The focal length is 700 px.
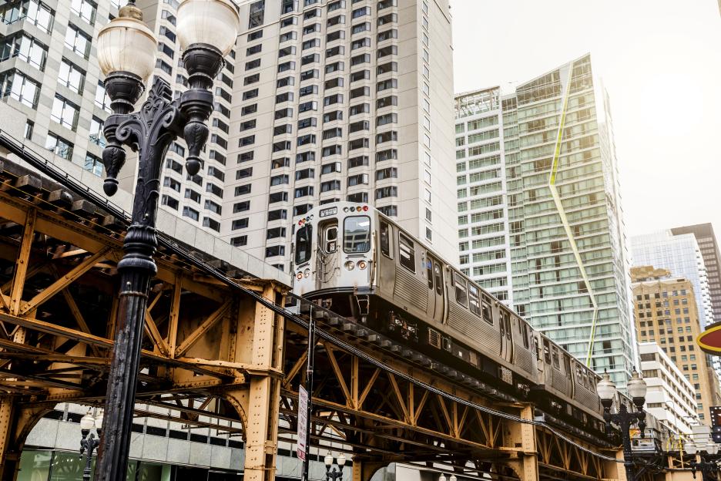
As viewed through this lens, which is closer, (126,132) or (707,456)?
(126,132)

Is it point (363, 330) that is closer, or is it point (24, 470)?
point (363, 330)

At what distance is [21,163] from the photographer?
31234 millimetres

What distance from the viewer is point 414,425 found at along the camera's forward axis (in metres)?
18.1

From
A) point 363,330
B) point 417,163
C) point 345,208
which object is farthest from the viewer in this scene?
point 417,163

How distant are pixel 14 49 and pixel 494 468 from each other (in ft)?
152

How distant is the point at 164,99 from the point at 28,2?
181ft

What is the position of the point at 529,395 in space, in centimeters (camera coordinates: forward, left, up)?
(2925, -704, -646)

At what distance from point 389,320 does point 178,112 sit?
13502mm

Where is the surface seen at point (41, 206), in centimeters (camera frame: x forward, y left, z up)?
(1007, 456, 49)

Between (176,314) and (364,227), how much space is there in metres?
8.48

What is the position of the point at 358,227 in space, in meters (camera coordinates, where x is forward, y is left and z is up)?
(19.56, 0.05, 0.35)

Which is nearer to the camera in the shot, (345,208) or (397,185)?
(345,208)

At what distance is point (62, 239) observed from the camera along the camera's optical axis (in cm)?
1048

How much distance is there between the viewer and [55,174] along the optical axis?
5.96 metres

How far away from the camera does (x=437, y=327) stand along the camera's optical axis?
21297 millimetres

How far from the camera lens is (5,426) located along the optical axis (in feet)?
51.0

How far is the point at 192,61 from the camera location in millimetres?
6391

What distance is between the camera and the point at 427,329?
821 inches

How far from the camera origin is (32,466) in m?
33.9

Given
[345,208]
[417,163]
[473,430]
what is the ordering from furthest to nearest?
[417,163]
[473,430]
[345,208]

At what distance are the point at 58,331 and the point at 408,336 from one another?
11.4m

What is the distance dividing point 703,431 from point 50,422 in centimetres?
6782
